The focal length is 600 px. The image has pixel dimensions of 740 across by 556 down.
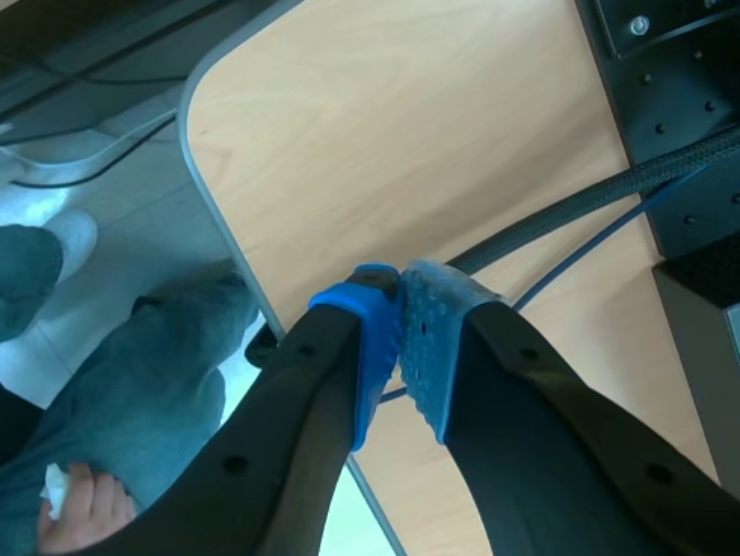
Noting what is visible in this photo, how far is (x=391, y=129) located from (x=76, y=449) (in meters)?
0.452

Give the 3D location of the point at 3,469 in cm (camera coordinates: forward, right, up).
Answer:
(54.6, -34.6, -18.1)

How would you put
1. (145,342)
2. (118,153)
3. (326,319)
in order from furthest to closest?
(118,153) > (145,342) > (326,319)

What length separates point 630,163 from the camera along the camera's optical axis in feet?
1.158

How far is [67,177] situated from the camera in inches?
39.22

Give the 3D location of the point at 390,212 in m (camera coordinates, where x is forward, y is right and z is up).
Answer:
(0.357, 0.012, 0.040)

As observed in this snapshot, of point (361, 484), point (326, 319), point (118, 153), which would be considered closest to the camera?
point (326, 319)

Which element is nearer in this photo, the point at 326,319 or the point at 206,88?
the point at 326,319

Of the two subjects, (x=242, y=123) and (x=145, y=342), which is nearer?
(x=242, y=123)

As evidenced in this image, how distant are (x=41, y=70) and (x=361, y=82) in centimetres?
31.9

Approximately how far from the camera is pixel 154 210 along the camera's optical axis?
1.026 metres

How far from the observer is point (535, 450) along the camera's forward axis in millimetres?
84

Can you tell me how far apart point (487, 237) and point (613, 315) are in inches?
3.90

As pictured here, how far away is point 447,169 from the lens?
35.1 cm

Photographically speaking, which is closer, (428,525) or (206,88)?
(206,88)

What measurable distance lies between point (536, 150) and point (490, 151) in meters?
0.028

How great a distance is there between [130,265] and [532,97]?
2.905 ft

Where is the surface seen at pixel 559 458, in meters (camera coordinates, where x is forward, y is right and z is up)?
(0.078, 0.024, -0.023)

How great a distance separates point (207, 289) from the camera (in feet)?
3.235

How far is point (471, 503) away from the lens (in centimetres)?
42.5

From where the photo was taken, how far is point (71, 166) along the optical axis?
3.251 feet

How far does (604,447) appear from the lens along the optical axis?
0.072 m

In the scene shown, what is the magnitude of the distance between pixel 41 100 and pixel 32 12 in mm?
134
